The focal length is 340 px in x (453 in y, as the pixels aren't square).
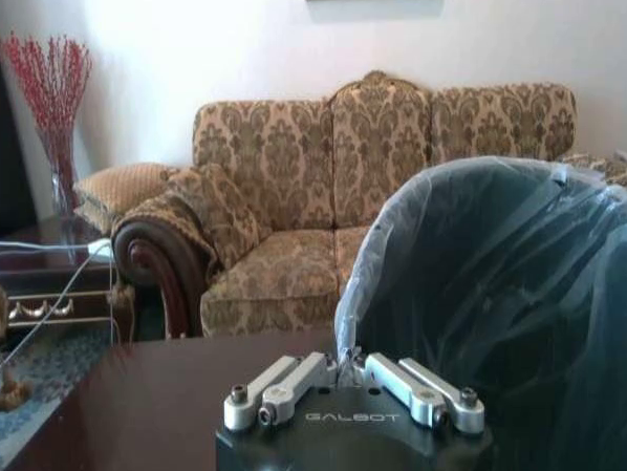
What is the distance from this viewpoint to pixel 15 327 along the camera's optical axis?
1.509m

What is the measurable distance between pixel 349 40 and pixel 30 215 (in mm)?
2187

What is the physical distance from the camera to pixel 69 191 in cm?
202.8

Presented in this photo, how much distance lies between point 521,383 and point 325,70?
196.3 cm

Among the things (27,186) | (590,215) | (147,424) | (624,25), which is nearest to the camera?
(590,215)

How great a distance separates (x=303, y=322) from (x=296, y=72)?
4.097 feet

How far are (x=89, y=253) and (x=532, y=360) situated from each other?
173.8 centimetres

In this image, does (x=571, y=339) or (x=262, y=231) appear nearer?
(x=571, y=339)

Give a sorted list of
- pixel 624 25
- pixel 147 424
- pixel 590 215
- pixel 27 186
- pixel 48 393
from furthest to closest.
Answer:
pixel 27 186
pixel 624 25
pixel 48 393
pixel 147 424
pixel 590 215

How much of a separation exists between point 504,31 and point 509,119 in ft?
1.681

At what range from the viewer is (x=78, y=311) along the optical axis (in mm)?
1497

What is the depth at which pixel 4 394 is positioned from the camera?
1.071 metres

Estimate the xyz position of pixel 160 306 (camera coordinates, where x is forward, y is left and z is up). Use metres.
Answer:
(1.410, 0.624, -0.218)

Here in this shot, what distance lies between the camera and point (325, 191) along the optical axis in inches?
72.59

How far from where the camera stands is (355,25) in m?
2.007

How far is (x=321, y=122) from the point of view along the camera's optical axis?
1.839 metres

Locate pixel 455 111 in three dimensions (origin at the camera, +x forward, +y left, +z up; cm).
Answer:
(178.9, -75.6, 49.6)

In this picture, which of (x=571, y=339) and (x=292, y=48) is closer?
(x=571, y=339)

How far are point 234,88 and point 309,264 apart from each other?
1.122m

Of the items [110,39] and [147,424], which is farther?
[110,39]

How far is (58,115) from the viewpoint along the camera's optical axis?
6.498 feet

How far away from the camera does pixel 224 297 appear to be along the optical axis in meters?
1.320

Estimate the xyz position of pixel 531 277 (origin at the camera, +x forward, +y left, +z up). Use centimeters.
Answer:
(27.2, -17.8, -2.6)
